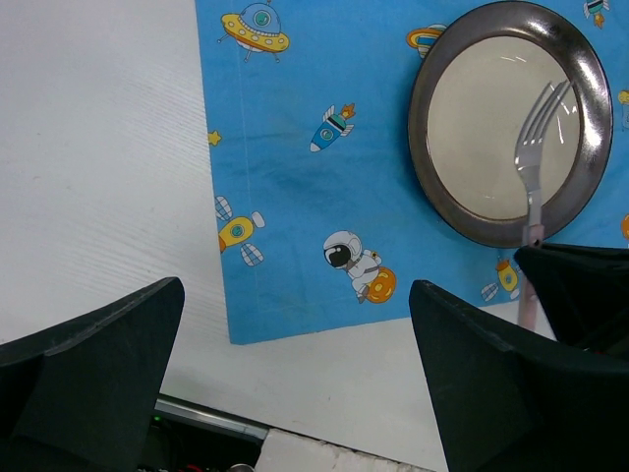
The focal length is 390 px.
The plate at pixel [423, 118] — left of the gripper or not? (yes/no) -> No.
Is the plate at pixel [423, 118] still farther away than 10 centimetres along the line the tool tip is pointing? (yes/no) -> Yes.
